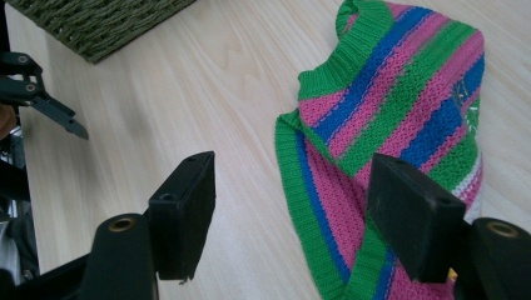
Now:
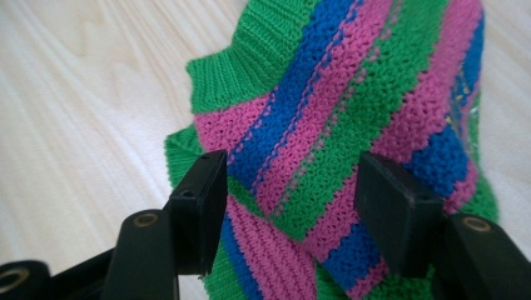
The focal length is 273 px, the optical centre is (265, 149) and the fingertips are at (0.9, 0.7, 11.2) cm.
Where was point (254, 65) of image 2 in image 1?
[340, 70]
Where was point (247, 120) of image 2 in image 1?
[329, 104]
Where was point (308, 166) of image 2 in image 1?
[364, 132]
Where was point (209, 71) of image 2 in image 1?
[311, 77]
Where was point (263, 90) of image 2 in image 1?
[342, 87]
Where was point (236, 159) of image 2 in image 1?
[319, 124]
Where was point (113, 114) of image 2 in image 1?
[240, 103]
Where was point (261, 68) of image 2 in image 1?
[344, 71]
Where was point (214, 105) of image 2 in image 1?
[311, 95]
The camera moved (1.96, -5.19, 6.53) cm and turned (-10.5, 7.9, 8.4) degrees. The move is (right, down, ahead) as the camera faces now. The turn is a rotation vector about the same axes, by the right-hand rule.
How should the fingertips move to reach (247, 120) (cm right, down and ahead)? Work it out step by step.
In image 1: (329, 104)
Lens distortion: small
Corrected for the turn = (329, 104) rotated by (10.5, -7.9, -8.4) degrees = (281, 46)
Shift in y = 46 − 120 = -74 px
Pixels from centre = 46 − 149 = -103 px
Depth = (focal length × move down − pixels from centre × move ahead) ÷ shift = (273 × (-5.19) − (-103) × 6.53) ÷ (-74) = (-1416.87 − (-672.59)) ÷ (-74) = -744.28 ÷ (-74) = 10.1 cm
Right of the camera = (x − centre x) × depth ÷ focal length = (247 − 265) × 10.1 ÷ 273 = -0.7 cm
Down from the camera = (y − centre y) × depth ÷ focal length = (120 − 149) × 10.1 ÷ 273 = -1.1 cm
From the fingertips = (right, down, depth) − fingertips = (-0.7, -1.1, 10.1) − (0.9, 0.7, 11.2) = (-1.6, -1.8, -1.1) cm
Between the fingers? no
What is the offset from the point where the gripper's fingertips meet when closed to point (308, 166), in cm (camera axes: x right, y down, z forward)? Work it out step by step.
In image 1: (364, 132)
Lens distortion: small
Corrected for the turn = (364, 132) rotated by (10.5, -7.9, -8.4) degrees = (319, 71)
Shift in y = 71 − 166 = -95 px
Pixels from centre = 71 − 149 = -78 px
Depth = (focal length × move down − pixels from centre × move ahead) ÷ shift = (273 × (-5.19) − (-78) × 6.53) ÷ (-95) = (-1416.87 − (-509.34)) ÷ (-95) = -907.53 ÷ (-95) = 9.6 cm
Right of the camera = (x − centre x) × depth ÷ focal length = (308 − 265) × 9.6 ÷ 273 = 1.5 cm
Down from the camera = (y − centre y) × depth ÷ focal length = (166 − 149) × 9.6 ÷ 273 = 0.6 cm
From the fingertips = (right, down, depth) − fingertips = (1.5, 0.6, 9.6) − (0.9, 0.7, 11.2) = (0.6, -0.1, -1.6) cm
Between the fingers? yes
